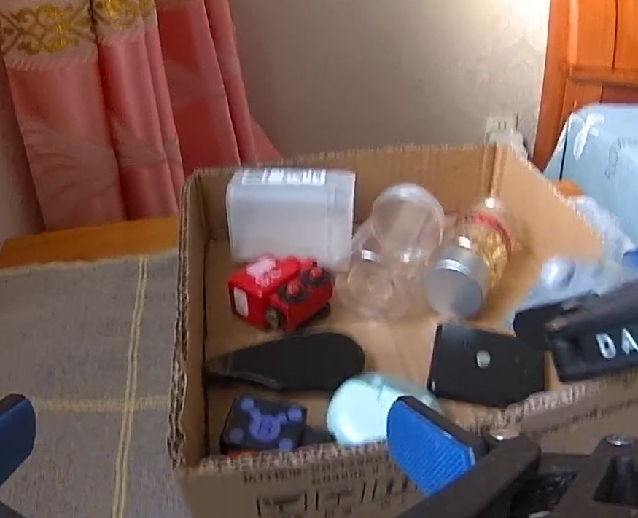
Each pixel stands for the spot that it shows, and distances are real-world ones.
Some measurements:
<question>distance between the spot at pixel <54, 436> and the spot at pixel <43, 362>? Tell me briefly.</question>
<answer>Approximately 6 cm.</answer>
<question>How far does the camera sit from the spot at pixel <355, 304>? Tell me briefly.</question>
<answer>Estimated at 33 cm.</answer>
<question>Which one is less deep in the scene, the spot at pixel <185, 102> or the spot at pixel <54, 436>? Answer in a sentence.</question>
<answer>Pretty sure it's the spot at pixel <54, 436>.</answer>
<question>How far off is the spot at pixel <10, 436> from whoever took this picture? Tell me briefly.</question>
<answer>Looks like 10 cm.</answer>
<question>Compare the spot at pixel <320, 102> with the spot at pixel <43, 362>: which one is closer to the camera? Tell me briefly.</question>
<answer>Looks like the spot at pixel <43, 362>.</answer>
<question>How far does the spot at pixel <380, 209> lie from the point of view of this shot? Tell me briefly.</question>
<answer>36 cm or so.</answer>
